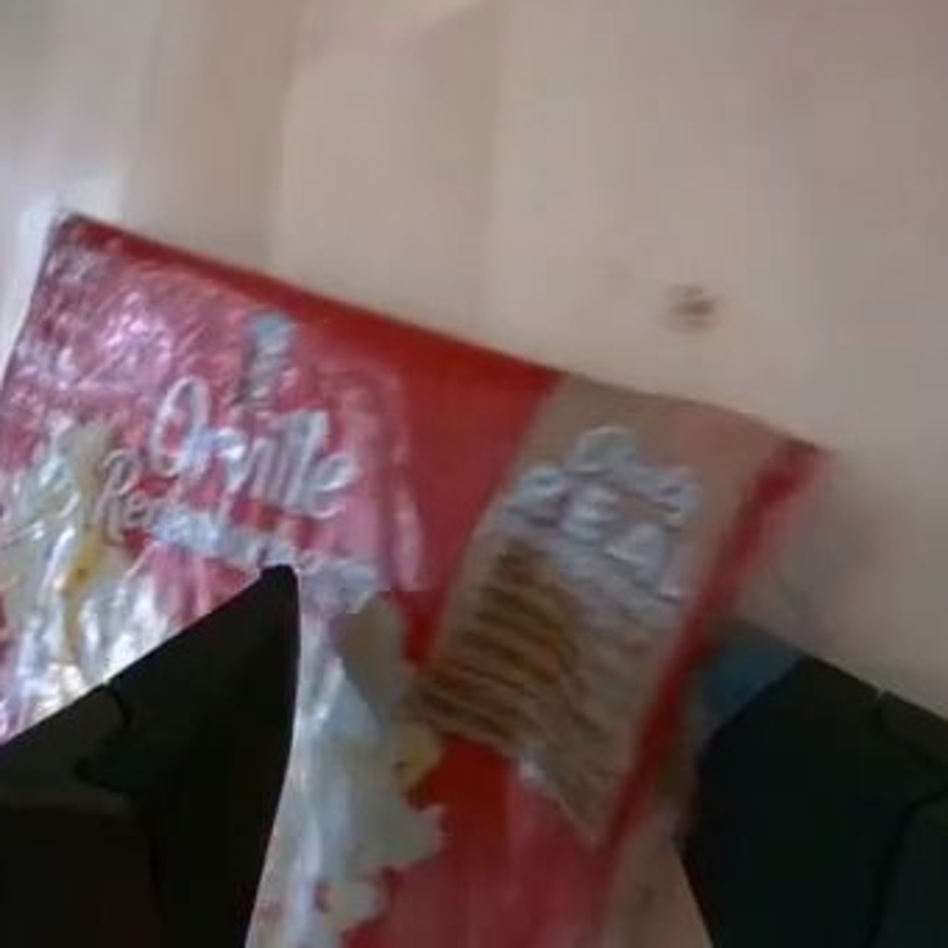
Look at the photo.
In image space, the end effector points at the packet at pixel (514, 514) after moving up.
